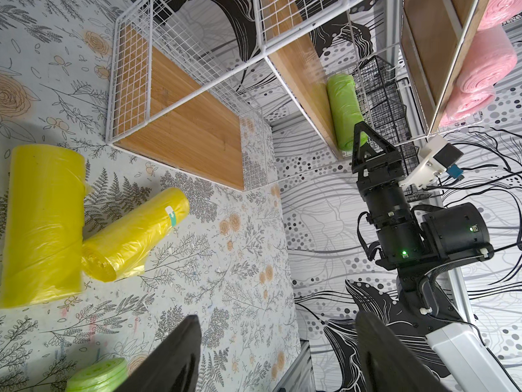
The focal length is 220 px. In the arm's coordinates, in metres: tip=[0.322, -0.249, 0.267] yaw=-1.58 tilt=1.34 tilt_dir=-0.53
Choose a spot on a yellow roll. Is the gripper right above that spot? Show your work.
Yellow roll: at (41, 276)
Where the gripper would land: (12, 331)
Offset right in the image ≈ -0.014 m (measured in the arm's xy plane; from this camera angle, the point appears right of the landing spot)
Offset up in the image ≈ 0.035 m
Image right, in the arm's axes = (cos(yaw), sin(yaw)) = (cos(-1.58), sin(-1.58)) = (-0.009, -1.000)
Image up, in the arm's axes = (-sin(yaw), cos(yaw)) = (1.000, -0.009)
Move = offset right · image right + offset up · image up = -0.014 · (-0.009, -1.000) + 0.035 · (1.000, -0.009) = (0.035, 0.014) m
Target = tip + move = (0.322, -0.249) + (0.035, 0.014) = (0.357, -0.235) m
Length of the move = √(0.035² + 0.014²) = 0.038 m
Lined up (within 0.02 m)? 0.038 ≥ 0.02, so no
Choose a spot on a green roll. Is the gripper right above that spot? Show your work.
Green roll: at (341, 83)
Where the gripper would land: (12, 331)
Offset right in the image ≈ 0.188 m
Offset up in the image ≈ 0.381 m
Image right, in the arm's axes = (cos(yaw), sin(yaw)) = (cos(-1.58), sin(-1.58)) = (-0.009, -1.000)
Image up, in the arm's axes = (-sin(yaw), cos(yaw)) = (1.000, -0.009)
Move = offset right · image right + offset up · image up = 0.188 · (-0.009, -1.000) + 0.381 · (1.000, -0.009) = (0.379, -0.191) m
Target = tip + move = (0.322, -0.249) + (0.379, -0.191) = (0.701, -0.440) m
Length of the move = √(0.379² + (-0.191)²) = 0.424 m
Lined up (within 0.02 m)? 0.424 ≥ 0.02, so no
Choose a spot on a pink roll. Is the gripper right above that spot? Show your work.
Pink roll: at (491, 59)
Where the gripper would land: (12, 331)
Offset right in the image ≈ 0.118 m
Offset up in the image ≈ 0.228 m
Image right, in the arm's axes = (cos(yaw), sin(yaw)) = (cos(-1.58), sin(-1.58)) = (-0.009, -1.000)
Image up, in the arm's axes = (-sin(yaw), cos(yaw)) = (1.000, -0.009)
Move = offset right · image right + offset up · image up = 0.118 · (-0.009, -1.000) + 0.228 · (1.000, -0.009) = (0.227, -0.120) m
Target = tip + move = (0.322, -0.249) + (0.227, -0.120) = (0.549, -0.369) m
Length of the move = √(0.227² + (-0.120)²) = 0.257 m
Lined up (within 0.02 m)? 0.257 ≥ 0.02, so no
